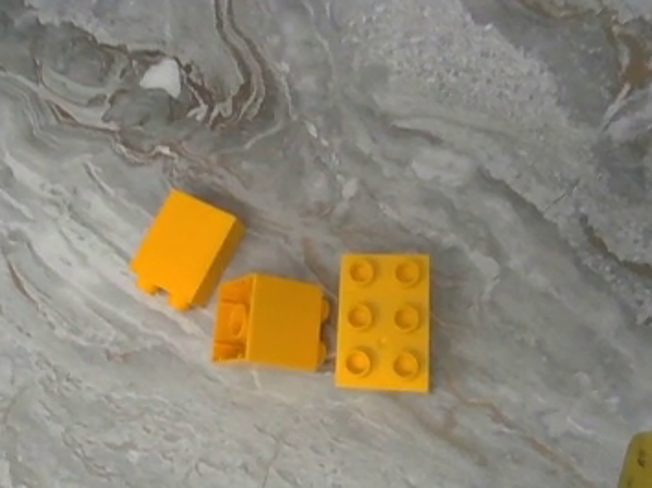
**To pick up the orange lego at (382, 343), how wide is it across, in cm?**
3 cm

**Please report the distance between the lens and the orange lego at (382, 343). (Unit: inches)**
10 in

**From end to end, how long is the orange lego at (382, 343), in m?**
0.05 m

